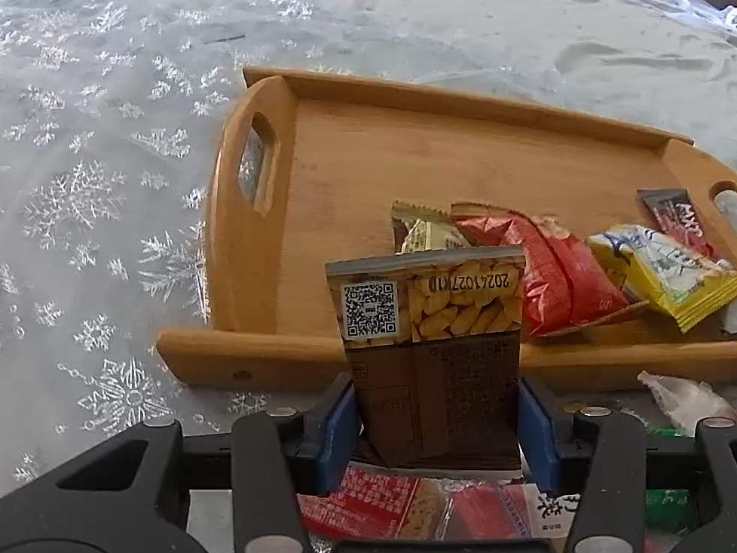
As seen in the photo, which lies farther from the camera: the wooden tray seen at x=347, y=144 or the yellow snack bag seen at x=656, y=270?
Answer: The wooden tray.
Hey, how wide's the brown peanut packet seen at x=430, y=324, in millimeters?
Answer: 43 mm wide.
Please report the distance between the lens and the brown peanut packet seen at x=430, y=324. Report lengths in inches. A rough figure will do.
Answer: I'd estimate 5 in.
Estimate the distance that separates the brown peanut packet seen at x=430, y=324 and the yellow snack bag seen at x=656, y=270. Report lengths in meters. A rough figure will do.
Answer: roughly 0.18 m
